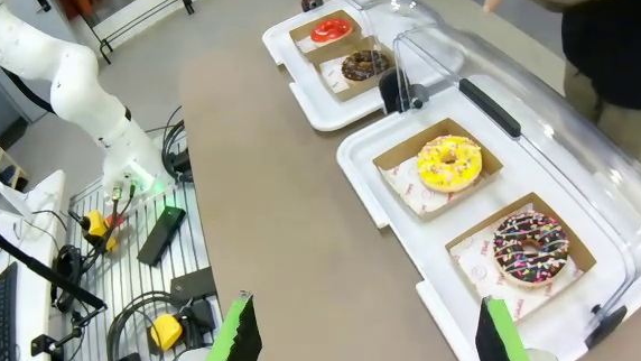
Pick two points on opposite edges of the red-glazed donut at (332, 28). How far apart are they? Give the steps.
Physical size: about 9.2 cm
Opposite edges: (310, 36), (350, 23)
Size in the image = sqrt((350 - 310)^2 + (36 - 23)^2) = 42 px
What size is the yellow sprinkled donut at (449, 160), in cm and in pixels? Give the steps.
Physical size: about 9.1 cm
Opposite edges: (417, 164), (481, 164)
Size in the image = 481 - 417 = 64 px
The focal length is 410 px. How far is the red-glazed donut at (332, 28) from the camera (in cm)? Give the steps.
Depth = focal length * physical size / size in the image = 410 * 9.2 / 42 = 89.8 cm
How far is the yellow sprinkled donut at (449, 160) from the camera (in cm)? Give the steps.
Depth = focal length * physical size / size in the image = 410 * 9.1 / 64 = 58.3 cm
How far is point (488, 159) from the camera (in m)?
0.550
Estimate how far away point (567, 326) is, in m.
0.384
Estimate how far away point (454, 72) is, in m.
0.440
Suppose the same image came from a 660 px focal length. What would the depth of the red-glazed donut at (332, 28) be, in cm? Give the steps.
Depth = focal length * physical size / size in the image = 660 * 9.2 / 42 = 144.6 cm
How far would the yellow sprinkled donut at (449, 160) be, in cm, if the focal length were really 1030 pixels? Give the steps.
Depth = focal length * physical size / size in the image = 1030 * 9.1 / 64 = 146.5 cm
